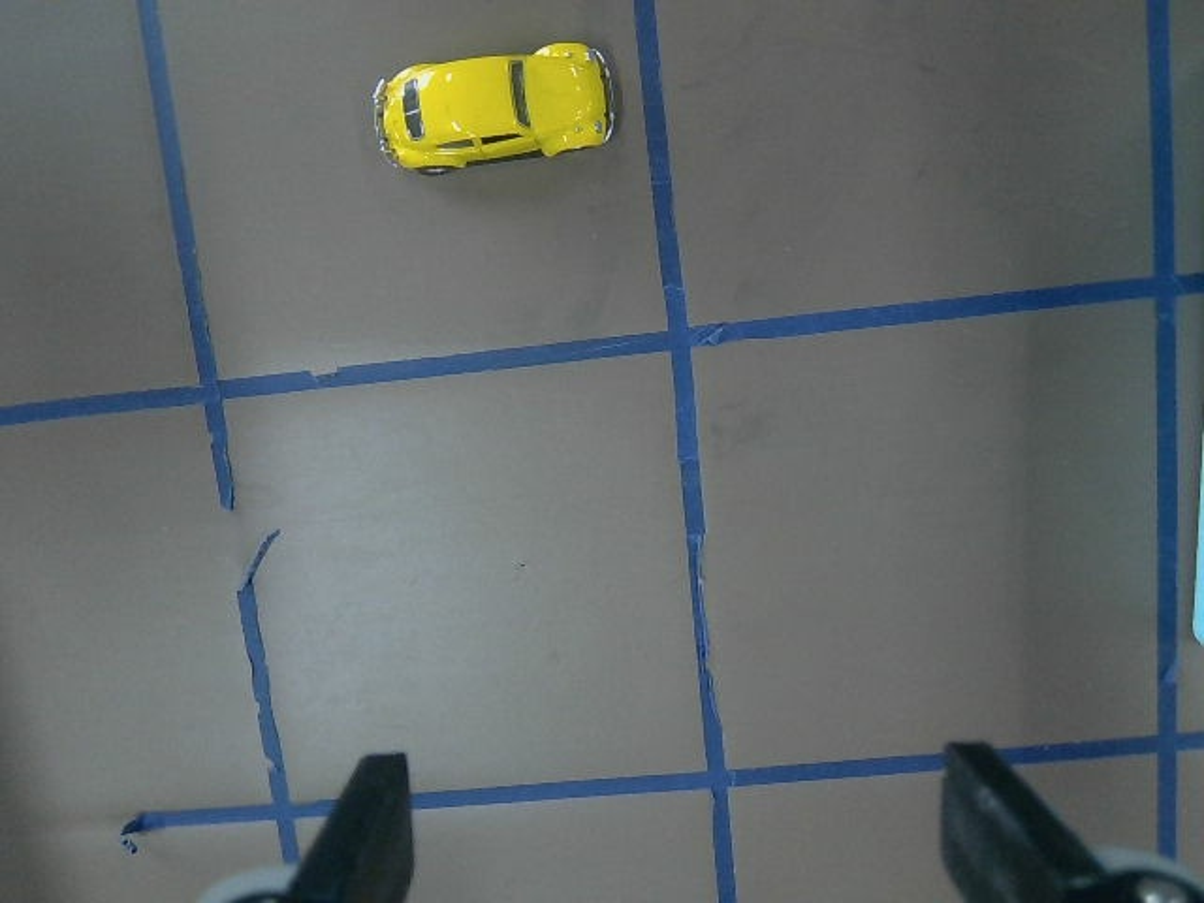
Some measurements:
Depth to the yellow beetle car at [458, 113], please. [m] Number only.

0.396

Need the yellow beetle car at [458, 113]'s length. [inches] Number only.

4.4

